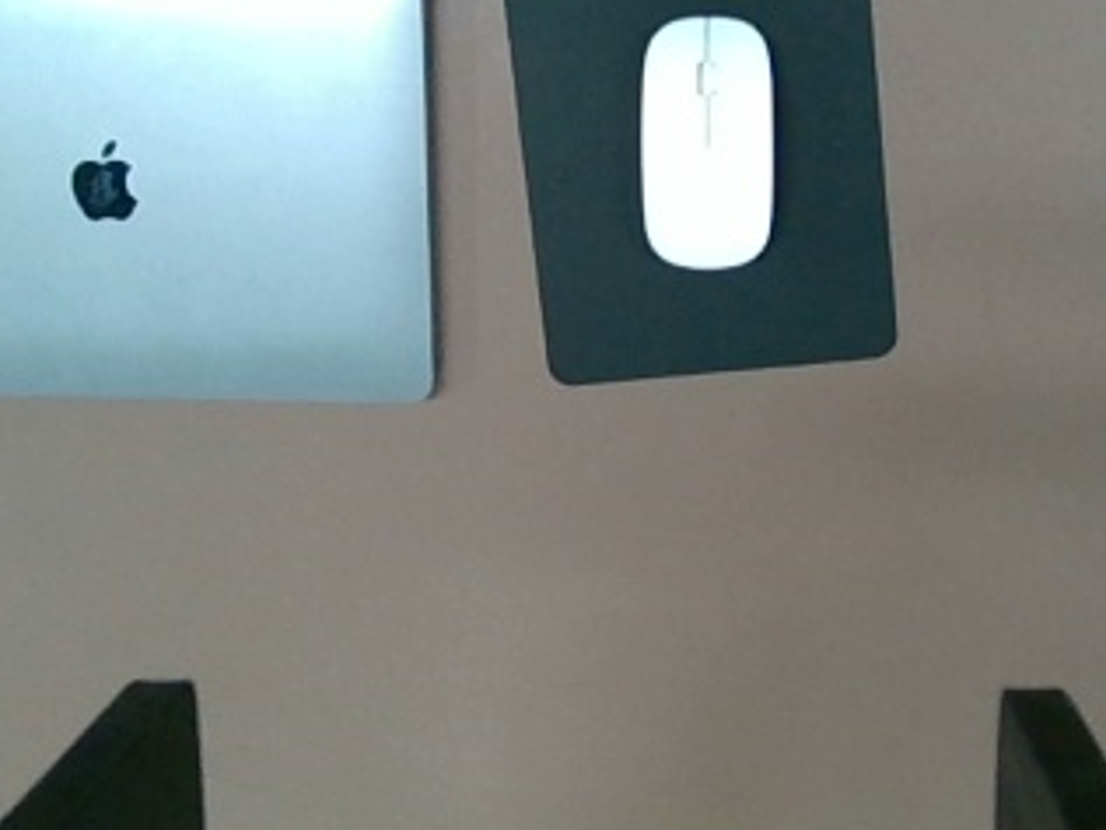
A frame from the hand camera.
Suppose the apple logo is centered in the frame; which way should the camera turn to center the white mouse instead, right or left?
1) left
2) right

2

If I'm facing the camera, should I look to my left or right of the apple logo to find the white mouse?
1) left
2) right

1

